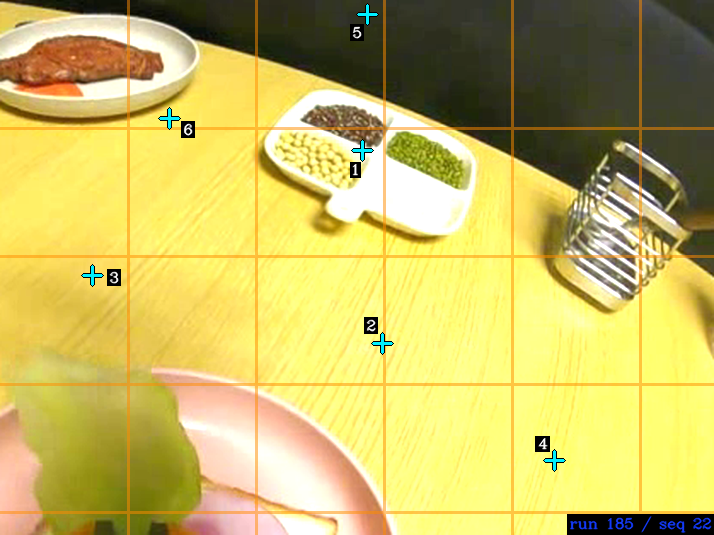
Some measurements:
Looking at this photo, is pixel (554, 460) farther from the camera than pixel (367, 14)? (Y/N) N
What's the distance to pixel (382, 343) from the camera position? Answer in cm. The camera is 32.3 cm from pixel (382, 343).
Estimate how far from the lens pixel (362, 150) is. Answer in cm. Maybe 44.0 cm.
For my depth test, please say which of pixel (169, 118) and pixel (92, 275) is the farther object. Pixel (169, 118) is further.
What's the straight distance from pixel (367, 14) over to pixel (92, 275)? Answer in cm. Close to 43.7 cm.
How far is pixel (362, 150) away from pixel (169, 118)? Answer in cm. Roughly 16.1 cm.
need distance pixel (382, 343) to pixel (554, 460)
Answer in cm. Approximately 13.5 cm.
